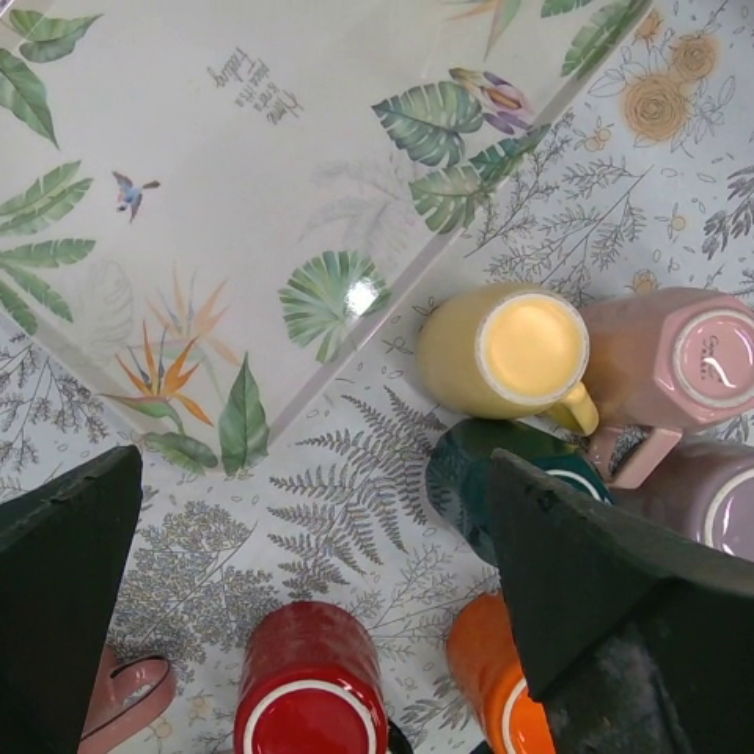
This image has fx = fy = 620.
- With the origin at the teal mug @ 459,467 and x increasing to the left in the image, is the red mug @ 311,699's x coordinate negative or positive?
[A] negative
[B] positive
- [B]
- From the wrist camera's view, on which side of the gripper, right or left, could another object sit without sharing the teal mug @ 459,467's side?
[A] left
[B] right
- [A]
